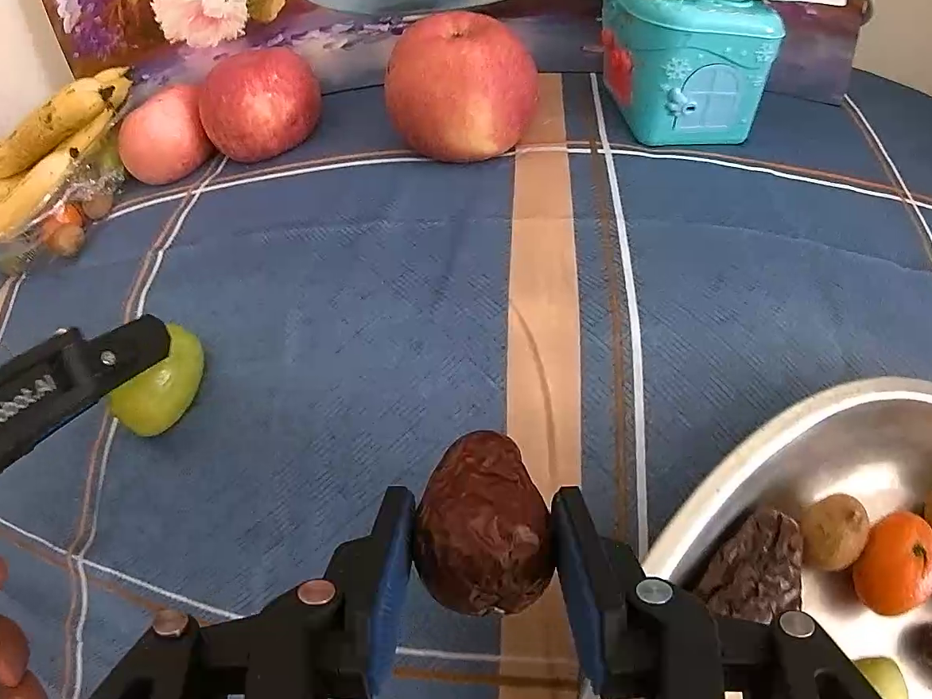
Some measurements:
From the image, the width of the big dark dried date at [482, 530] is estimated at 1.2 inches.
The estimated distance from the teal toy house at [685, 64] to the metal bowl at [879, 440] is 7.0 inches.
